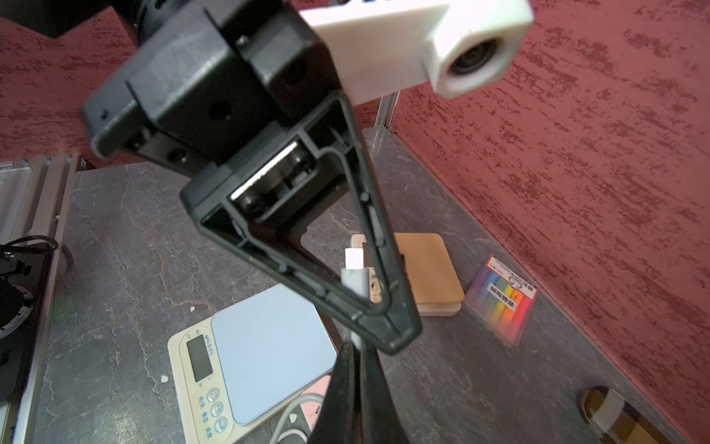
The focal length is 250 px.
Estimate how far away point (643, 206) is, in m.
0.346
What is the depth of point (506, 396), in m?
0.347
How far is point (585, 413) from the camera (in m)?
0.337
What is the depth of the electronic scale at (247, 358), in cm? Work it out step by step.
Physical size ~ 13.0 cm
Edges: (217, 312), (271, 414)
Size in the image = sqrt((271 - 217)**2 + (414 - 312)**2) = 115 px
Distance = focal length * physical size / size in the image = 250 * 13.0 / 115 = 28.3 cm
